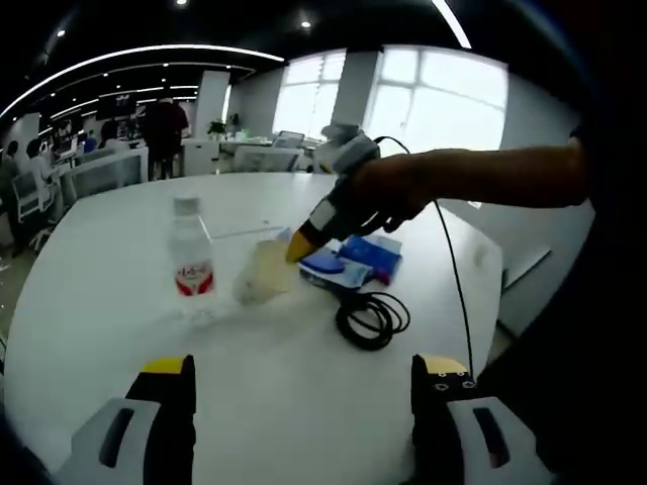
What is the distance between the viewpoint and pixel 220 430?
0.156m

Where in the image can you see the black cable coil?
[368,318]

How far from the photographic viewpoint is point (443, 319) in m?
0.359

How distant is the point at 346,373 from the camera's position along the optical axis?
24.9 cm

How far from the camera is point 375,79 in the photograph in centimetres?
228.0

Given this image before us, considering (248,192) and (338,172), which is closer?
(338,172)

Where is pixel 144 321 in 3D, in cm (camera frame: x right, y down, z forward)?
(-25.5, 9.8, 23.8)

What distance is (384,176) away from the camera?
0.198 meters

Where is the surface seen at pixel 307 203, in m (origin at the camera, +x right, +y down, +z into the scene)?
(-0.021, -0.184, 0.727)

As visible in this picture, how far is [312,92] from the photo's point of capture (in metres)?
3.291

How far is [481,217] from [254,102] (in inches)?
220.10

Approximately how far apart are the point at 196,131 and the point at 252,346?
551.8cm

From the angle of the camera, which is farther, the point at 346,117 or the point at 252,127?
the point at 252,127

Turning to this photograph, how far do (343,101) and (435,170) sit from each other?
364.2 cm

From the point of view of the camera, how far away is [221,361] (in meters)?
0.231

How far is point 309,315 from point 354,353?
9.0 cm

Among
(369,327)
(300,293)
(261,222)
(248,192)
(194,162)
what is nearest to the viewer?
(369,327)

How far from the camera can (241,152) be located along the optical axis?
98.5cm
